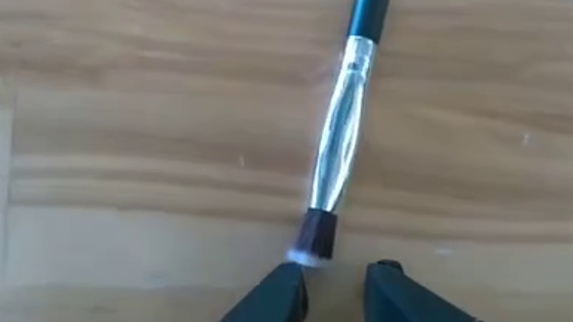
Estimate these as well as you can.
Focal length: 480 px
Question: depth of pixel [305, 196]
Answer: 110 millimeters

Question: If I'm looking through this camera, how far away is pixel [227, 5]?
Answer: 116 millimeters

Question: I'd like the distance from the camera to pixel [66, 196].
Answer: 105 millimeters

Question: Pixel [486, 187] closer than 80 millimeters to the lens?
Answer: No

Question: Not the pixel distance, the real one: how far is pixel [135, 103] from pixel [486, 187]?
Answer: 84 millimeters

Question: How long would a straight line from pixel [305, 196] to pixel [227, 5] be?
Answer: 48 millimeters

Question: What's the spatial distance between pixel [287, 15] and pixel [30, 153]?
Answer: 66 millimeters

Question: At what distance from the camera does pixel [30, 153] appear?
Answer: 106 millimeters

